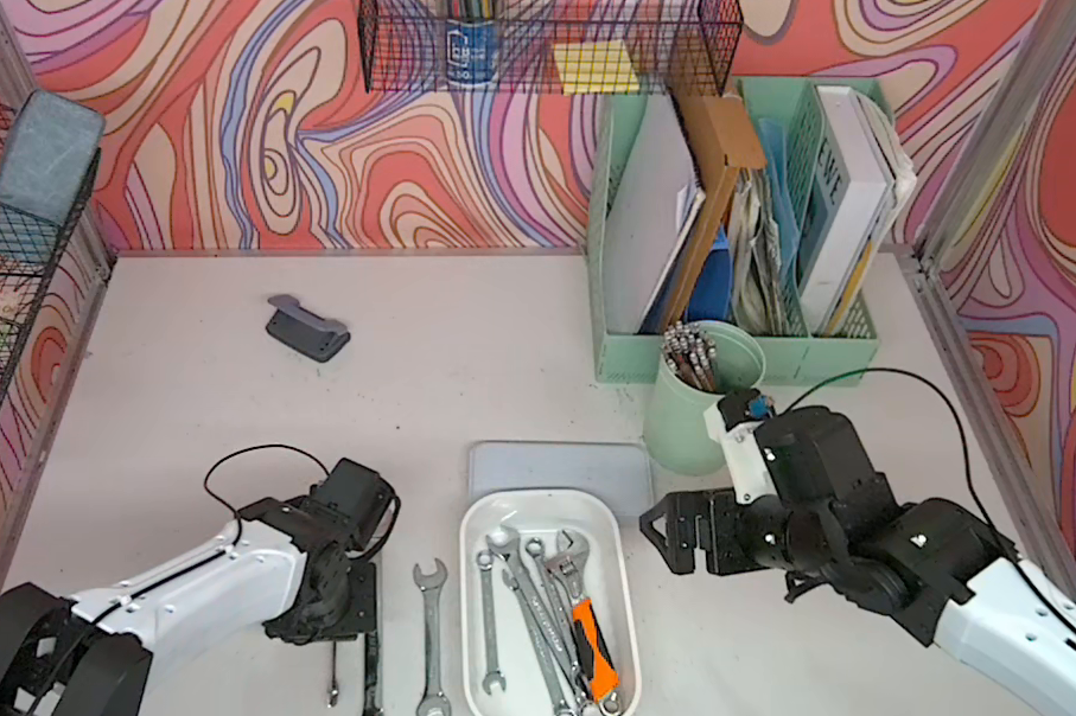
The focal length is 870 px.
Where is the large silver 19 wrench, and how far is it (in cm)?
(505, 544), 93.5 cm
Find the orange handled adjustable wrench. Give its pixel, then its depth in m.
(604, 696), 0.820 m
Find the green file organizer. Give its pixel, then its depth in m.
(775, 209), 0.953 m
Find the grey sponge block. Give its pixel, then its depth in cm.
(53, 144), 82.3 cm
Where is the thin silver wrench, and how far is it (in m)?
(484, 557), 0.930 m
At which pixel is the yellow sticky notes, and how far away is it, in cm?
(605, 64), 92.7 cm
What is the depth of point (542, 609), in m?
0.896
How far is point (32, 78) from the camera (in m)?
1.030
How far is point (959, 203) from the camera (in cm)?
117.9
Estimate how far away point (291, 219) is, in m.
1.220
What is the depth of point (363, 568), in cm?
82.5
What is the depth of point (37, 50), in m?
1.008
